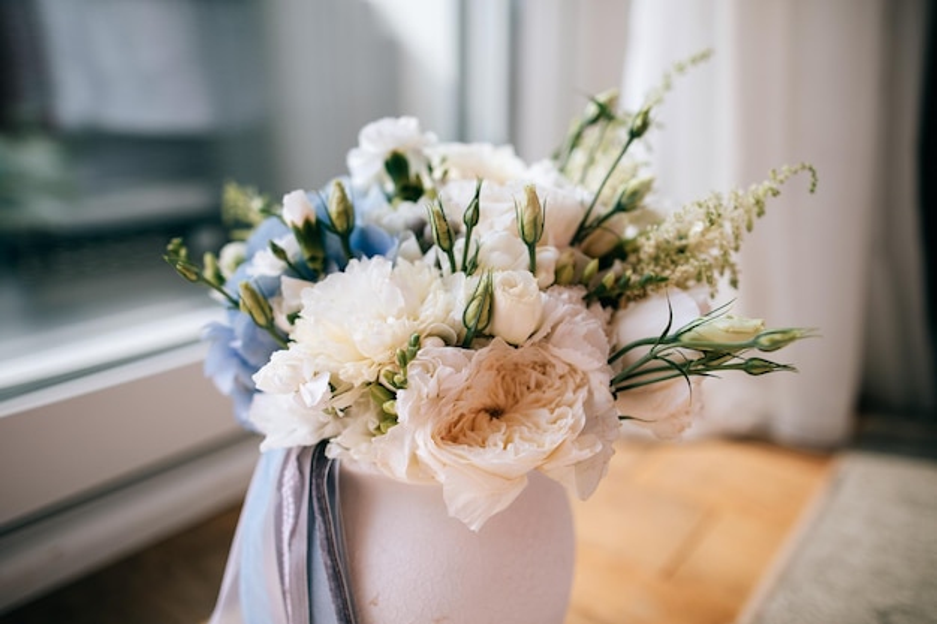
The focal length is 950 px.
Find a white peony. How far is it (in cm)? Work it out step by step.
Pixel: (508, 413)
Edges: (388, 473), (606, 365)
Apparent size = √((606 − 388)² + (473 − 365)²) = 243 px
Actual size ≈ 10.6 cm
Distance = focal length × actual size ÷ apparent size = 950 × 10.6 ÷ 243 = 41.4 cm
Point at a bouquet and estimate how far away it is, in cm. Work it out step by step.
Pixel: (481, 307)
Edges: (207, 329), (804, 329)
Apparent size = 804 − 207 = 597 px
Actual size ≈ 27.7 cm
Distance = focal length × actual size ÷ apparent size = 950 × 27.7 ÷ 597 = 44.1 cm
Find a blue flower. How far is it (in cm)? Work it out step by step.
Pixel: (237, 358)
Edges: (235, 310), (243, 425)
Apparent size = √((243 − 235)² + (425 − 310)²) = 115 px
Actual size ≈ 6.0 cm
Distance = focal length × actual size ÷ apparent size = 950 × 6.0 ÷ 115 = 49.6 cm
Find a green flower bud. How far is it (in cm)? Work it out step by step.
Pixel: (725, 331)
Edges: (680, 335), (764, 326)
Apparent size = √((764 − 680)² + (335 − 326)²) = 84 px
Actual size ≈ 3.6 cm
Distance = focal length × actual size ÷ apparent size = 950 × 3.6 ÷ 84 = 40.7 cm
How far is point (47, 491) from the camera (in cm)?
63.1
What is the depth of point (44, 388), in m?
0.654
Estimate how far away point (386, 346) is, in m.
0.414
